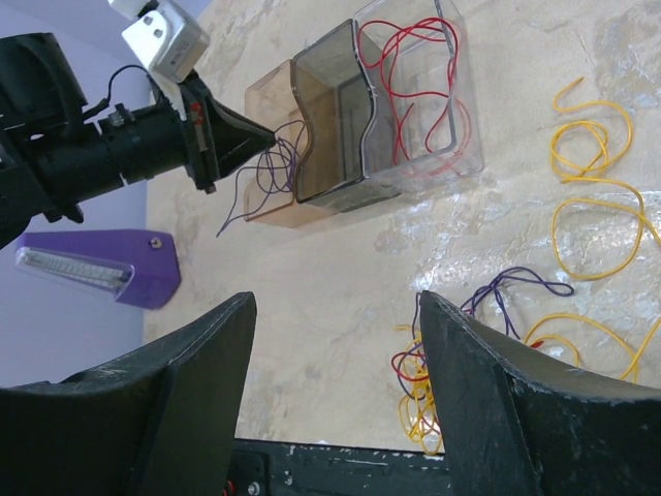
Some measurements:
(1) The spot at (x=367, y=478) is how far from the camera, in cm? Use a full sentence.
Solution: Measured from the camera, the spot at (x=367, y=478) is 36.3 centimetres away.
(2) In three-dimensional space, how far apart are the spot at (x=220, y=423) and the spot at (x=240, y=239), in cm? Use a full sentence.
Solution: A straight line from the spot at (x=220, y=423) to the spot at (x=240, y=239) would be 45.3 centimetres long.
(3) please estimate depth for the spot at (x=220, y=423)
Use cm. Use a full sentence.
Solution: The spot at (x=220, y=423) sits 10.8 centimetres from the camera.
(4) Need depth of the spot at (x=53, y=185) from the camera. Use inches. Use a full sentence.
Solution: The spot at (x=53, y=185) is at a depth of 12.1 inches.
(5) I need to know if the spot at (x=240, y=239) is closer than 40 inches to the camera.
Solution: Yes.
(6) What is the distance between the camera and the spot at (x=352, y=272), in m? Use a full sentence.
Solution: Measured from the camera, the spot at (x=352, y=272) is 0.411 metres away.
